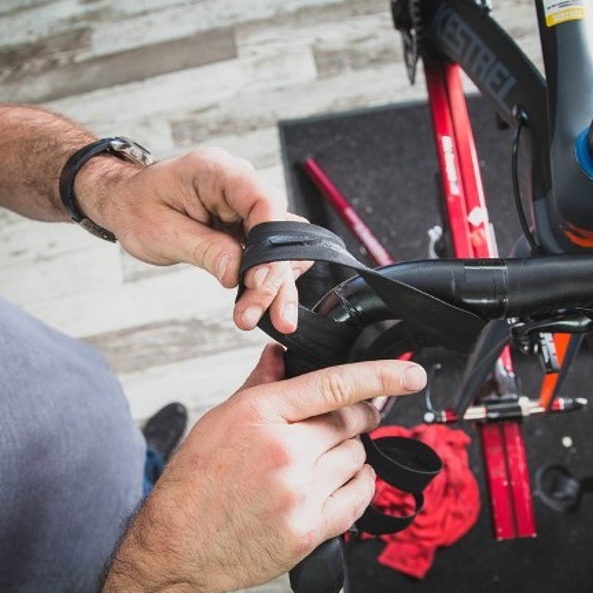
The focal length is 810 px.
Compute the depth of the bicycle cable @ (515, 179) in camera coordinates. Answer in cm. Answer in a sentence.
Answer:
I'd say 97.6 cm.
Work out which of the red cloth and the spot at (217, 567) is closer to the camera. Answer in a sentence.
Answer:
The closer one is the spot at (217, 567).
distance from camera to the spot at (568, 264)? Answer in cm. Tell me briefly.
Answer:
Maybe 73.6 cm.
